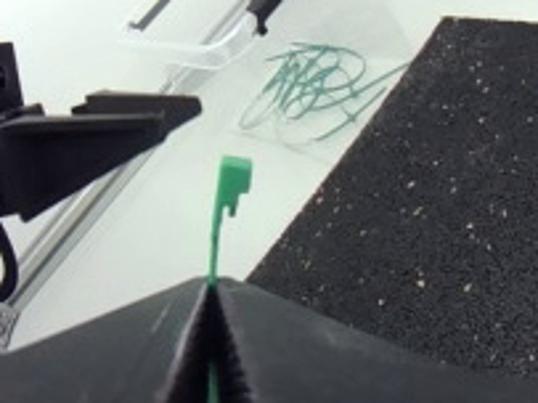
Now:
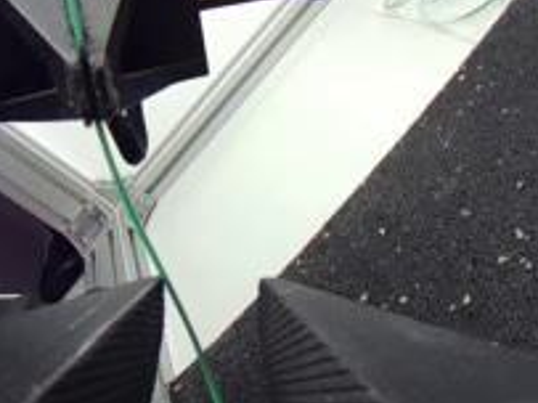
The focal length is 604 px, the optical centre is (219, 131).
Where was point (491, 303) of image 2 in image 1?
out of view
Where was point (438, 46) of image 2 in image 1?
[294, 167]
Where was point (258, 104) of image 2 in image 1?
[117, 220]
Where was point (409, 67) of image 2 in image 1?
[267, 188]
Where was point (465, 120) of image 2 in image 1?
[324, 242]
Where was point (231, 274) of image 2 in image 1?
hidden
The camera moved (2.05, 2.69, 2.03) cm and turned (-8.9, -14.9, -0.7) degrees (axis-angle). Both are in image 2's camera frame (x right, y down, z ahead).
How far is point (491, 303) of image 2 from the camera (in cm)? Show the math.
In image 1: out of view, so can't triangulate
Depth ≈ 31.0 cm
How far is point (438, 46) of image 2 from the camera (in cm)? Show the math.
In image 1: (294, 167)
Lens distortion: too large to triangulate
Depth ≈ 52.5 cm
